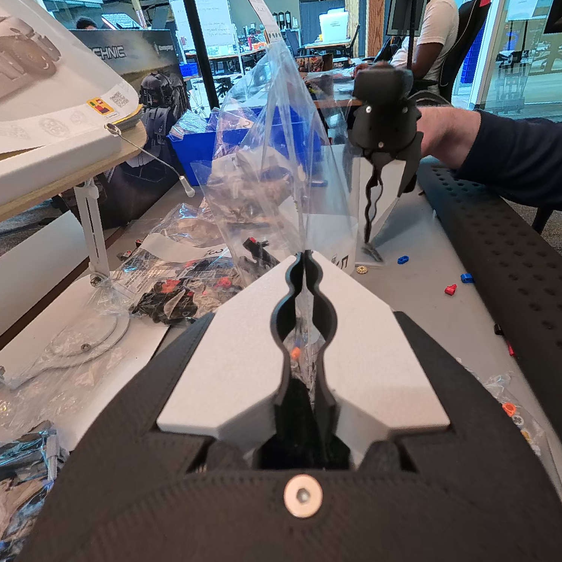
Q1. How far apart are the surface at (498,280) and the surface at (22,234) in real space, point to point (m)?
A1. 2.970m.

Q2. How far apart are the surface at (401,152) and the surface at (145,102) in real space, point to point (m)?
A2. 0.504m.

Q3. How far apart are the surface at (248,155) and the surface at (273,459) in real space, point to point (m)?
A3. 0.202m.

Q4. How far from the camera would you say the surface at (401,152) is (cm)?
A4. 34.0cm.

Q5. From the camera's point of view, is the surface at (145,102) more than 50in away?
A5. No.

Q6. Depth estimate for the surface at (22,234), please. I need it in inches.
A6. 94.0in.

